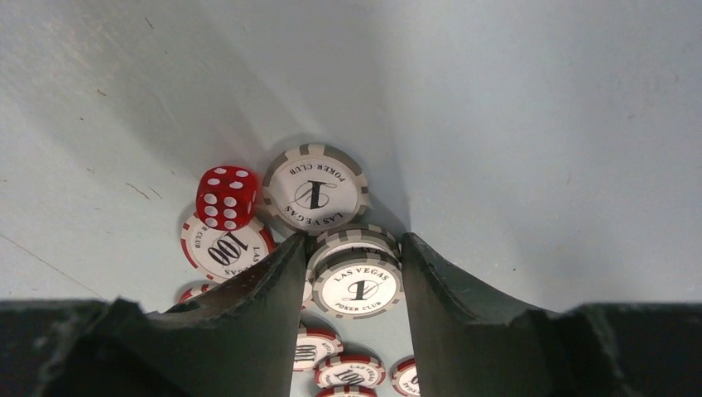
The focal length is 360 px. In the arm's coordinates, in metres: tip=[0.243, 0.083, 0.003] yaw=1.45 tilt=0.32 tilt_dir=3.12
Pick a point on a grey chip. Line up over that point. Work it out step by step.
Grey chip: at (358, 289)
Spot straight below the gripper: (352, 241)
Gap right in the image ≈ 0.003 m
Gap up in the image ≈ -0.016 m
Image right, in the arm's axes = (cos(yaw), sin(yaw)) = (cos(1.45), sin(1.45)) = (0.121, 0.993)
Image up, in the arm's axes = (-sin(yaw), cos(yaw)) = (-0.993, 0.121)
Move = gap right · image right + gap up · image up = 0.003 · (0.121, 0.993) + (-0.016) · (-0.993, 0.121) = (0.016, 0.001) m
Goal = tip + move = (0.243, 0.083) + (0.016, 0.001) = (0.259, 0.084) m
Length of the move = √(0.016² + 0.001²) = 0.016 m
Lined up before moving (within 0.02 m)? 0.016 < 0.02, so yes
